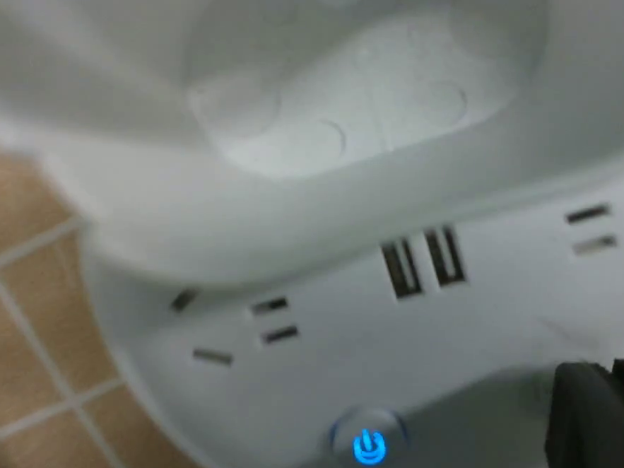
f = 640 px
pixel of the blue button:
(368, 447)
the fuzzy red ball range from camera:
Fuzzy red ball not found.
